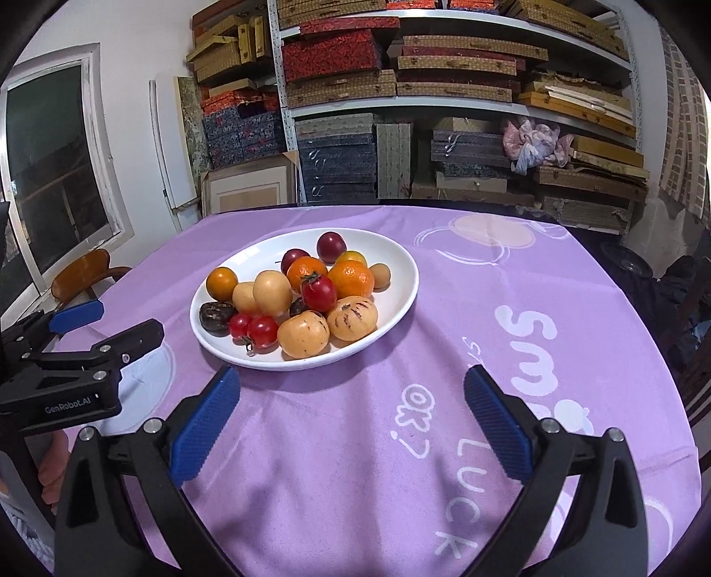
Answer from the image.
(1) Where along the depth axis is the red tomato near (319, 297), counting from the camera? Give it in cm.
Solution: 22.9 centimeters.
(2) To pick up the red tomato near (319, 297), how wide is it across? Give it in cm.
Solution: 2.9 centimeters.
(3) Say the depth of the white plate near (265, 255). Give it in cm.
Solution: 37.9 centimeters.
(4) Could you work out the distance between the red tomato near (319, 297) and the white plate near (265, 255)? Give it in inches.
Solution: 7.4 inches.
